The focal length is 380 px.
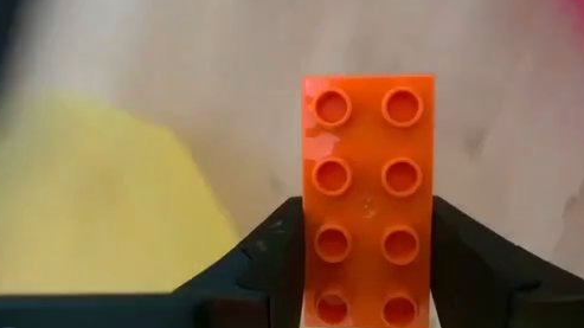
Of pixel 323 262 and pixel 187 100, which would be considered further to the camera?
pixel 187 100

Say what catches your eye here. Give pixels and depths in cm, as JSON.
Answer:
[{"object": "orange brick", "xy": [367, 203], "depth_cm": 9.2}]

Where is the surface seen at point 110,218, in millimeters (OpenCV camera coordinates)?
(-100, 30, 222)

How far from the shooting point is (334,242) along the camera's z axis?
0.309 ft

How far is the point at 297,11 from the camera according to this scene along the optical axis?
0.19m

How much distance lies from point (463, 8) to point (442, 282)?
0.14 metres

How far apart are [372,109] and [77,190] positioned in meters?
0.20

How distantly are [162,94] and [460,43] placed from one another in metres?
0.15

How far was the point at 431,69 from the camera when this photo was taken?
0.576 feet

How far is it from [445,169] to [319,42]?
88 millimetres

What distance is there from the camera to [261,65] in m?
0.20

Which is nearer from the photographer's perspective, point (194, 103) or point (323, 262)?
point (323, 262)

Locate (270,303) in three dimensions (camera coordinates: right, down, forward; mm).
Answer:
(-3, 23, 64)

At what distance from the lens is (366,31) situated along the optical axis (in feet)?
0.60

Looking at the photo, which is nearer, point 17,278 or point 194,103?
point 194,103

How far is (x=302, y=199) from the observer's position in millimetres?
105

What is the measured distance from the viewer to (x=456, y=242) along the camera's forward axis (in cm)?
7.6

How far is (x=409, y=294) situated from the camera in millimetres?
90
